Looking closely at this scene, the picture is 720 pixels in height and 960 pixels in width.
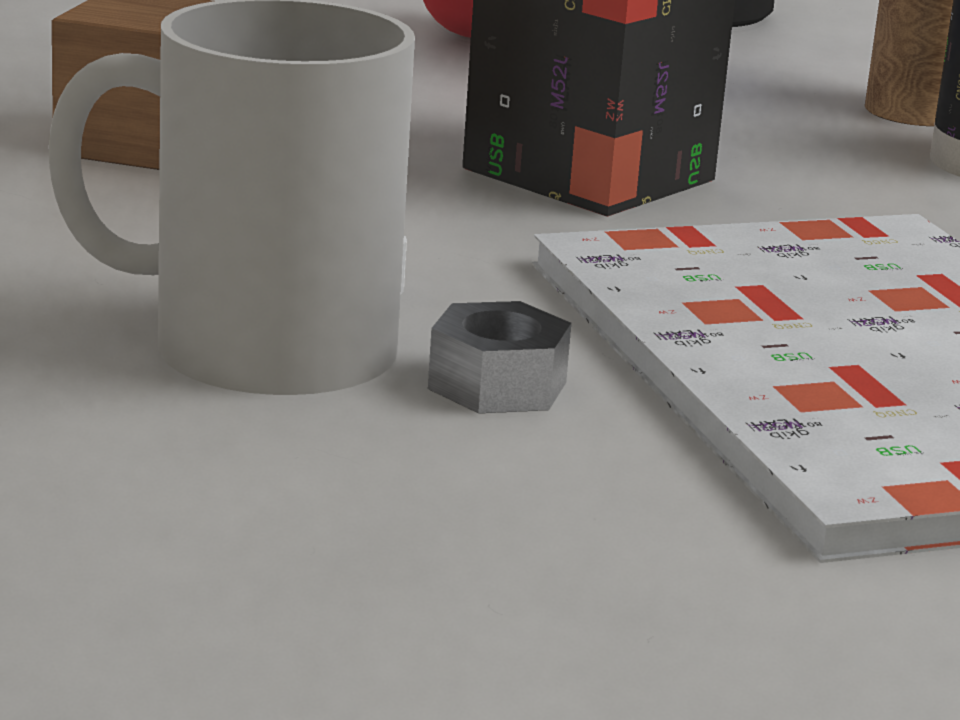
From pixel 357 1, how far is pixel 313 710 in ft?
2.188

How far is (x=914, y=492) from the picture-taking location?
60.4 cm

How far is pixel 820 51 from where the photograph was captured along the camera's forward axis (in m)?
1.086

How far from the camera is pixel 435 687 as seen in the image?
51.7cm

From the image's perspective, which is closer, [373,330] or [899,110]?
[373,330]

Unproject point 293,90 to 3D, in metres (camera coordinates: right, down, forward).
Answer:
(-0.053, -0.077, 0.628)

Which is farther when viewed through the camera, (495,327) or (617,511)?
(495,327)

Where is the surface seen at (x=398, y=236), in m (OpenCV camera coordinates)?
(-0.025, -0.038, 0.674)

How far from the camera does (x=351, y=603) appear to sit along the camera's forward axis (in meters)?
0.551

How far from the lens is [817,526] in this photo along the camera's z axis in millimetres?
590

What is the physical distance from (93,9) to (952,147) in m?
0.353

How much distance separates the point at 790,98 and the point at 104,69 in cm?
42.3

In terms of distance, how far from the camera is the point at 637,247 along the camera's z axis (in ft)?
2.533

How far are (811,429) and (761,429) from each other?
0.049 ft

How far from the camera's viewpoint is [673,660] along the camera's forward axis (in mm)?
535

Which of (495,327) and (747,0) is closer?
(495,327)

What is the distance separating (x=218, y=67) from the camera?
2.063 feet
